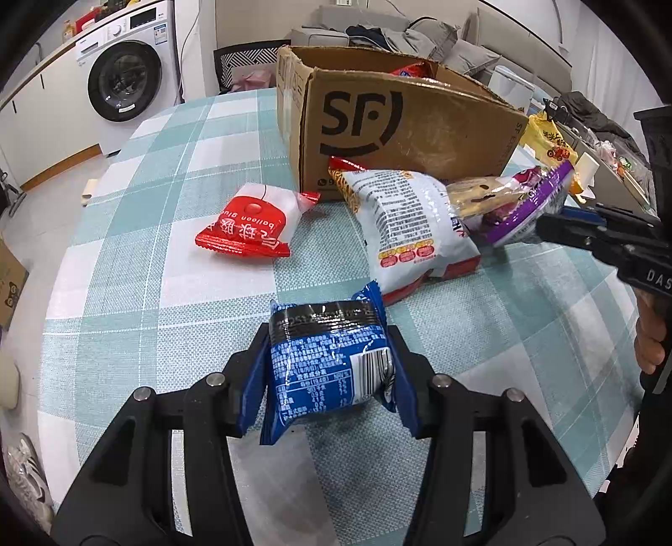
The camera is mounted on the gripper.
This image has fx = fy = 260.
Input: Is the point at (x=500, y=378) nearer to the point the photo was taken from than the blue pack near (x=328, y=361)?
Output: nope
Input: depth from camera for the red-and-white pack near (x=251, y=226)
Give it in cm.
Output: 18.6 centimetres
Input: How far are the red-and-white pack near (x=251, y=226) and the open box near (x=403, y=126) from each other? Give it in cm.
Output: 15.2 centimetres
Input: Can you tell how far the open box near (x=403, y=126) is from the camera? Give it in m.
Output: 0.195 metres
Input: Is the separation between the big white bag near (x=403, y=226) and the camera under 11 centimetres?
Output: nope
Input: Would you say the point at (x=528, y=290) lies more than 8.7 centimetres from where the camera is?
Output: yep
